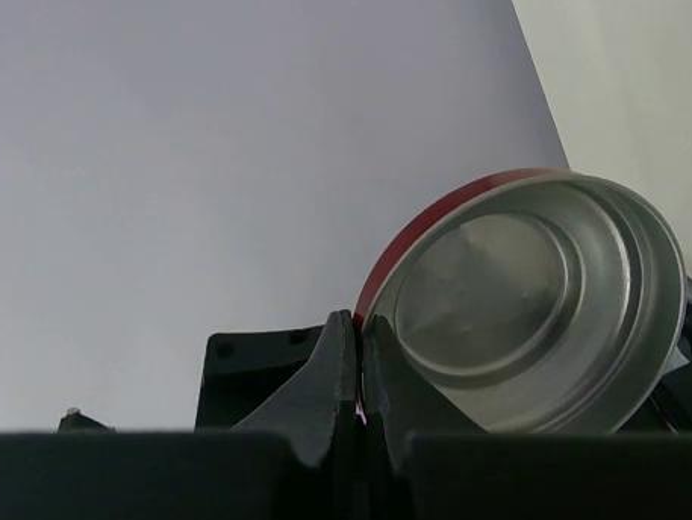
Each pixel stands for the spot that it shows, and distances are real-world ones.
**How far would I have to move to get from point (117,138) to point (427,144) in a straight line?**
Between point (117,138) and point (427,144), the distance is 33.6 cm.

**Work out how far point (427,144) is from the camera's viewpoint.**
From the lens, point (427,144) is about 66.3 cm away.

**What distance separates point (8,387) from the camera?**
The distance between the lens and point (8,387) is 73.2 cm.

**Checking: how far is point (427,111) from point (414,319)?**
distance from point (427,111) to point (414,319) is roughly 52.5 cm

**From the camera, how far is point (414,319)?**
Measured from the camera, point (414,319) is 16.2 cm away.

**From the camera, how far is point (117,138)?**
The distance between the lens and point (117,138) is 63.3 cm.

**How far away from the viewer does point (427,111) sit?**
Point (427,111) is at a depth of 64.9 cm.

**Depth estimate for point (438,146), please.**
In camera coordinates, point (438,146) has a depth of 66.5 cm.

